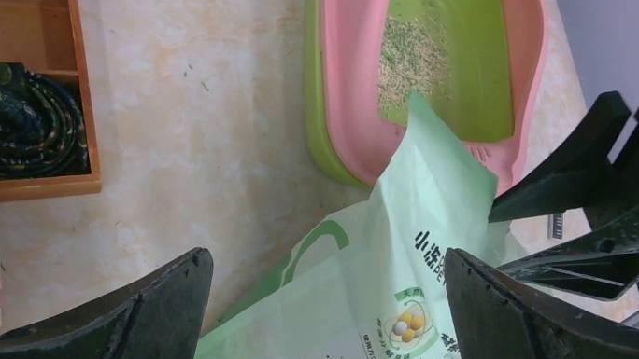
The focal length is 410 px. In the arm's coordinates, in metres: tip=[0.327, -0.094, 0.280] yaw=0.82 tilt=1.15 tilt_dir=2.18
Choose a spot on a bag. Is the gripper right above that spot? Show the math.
Bag: at (333, 344)
Spot straight below the gripper: (208, 285)
Error right in the image ≈ 0.063 m
Error up in the image ≈ -0.043 m
Image right, in the arm's axes = (cos(yaw), sin(yaw)) = (cos(0.82), sin(0.82)) = (0.682, 0.731)
Image up, in the arm's axes = (-sin(yaw), cos(yaw)) = (-0.731, 0.682)
Move = error right × image right + error up × image up = 0.063 × (0.682, 0.731) + (-0.043) × (-0.731, 0.682) = (0.074, 0.017) m
Target = tip + move = (0.327, -0.094) + (0.074, 0.017) = (0.401, -0.077) m
Length of the move = √(0.074² + 0.017²) = 0.076 m
Lined up (within 0.02 m)? 0.076 ≥ 0.02, so no
